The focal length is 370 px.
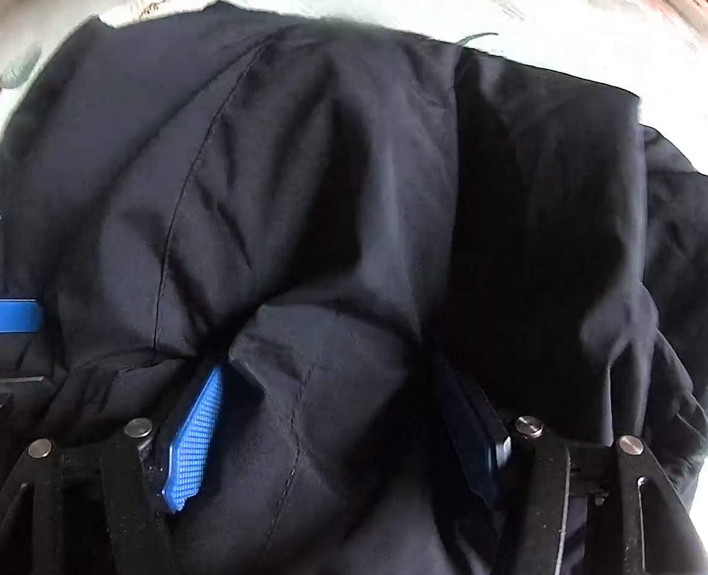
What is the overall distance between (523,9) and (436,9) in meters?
0.109

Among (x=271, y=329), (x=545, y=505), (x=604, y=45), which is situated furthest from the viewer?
(x=604, y=45)

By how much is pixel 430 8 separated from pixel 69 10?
0.572 meters

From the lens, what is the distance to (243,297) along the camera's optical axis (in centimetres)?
11.1

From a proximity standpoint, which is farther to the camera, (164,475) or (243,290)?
(243,290)

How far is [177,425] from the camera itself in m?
0.075

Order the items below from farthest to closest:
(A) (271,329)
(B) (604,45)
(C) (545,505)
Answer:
(B) (604,45), (A) (271,329), (C) (545,505)

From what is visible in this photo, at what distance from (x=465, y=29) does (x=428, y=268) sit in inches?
11.57

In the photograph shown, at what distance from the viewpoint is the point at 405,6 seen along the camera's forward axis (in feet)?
0.941

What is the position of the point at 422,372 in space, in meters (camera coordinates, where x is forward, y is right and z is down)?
(0.114, 0.022, 0.027)

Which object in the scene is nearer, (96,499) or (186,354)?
(96,499)

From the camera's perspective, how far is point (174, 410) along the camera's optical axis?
0.262 ft

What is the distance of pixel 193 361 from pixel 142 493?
0.057 meters

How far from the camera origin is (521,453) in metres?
0.073

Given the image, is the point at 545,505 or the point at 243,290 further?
the point at 243,290

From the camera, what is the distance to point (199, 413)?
8.5 centimetres

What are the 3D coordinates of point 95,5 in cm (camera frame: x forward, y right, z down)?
(33.2, -38.6, -41.4)

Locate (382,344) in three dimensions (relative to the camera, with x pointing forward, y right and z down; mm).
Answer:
(113, 9, 17)

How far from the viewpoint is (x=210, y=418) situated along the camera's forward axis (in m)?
0.092

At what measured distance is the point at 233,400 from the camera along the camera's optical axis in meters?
0.101

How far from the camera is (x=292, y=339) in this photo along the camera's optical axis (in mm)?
106

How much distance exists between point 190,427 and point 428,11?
382 mm
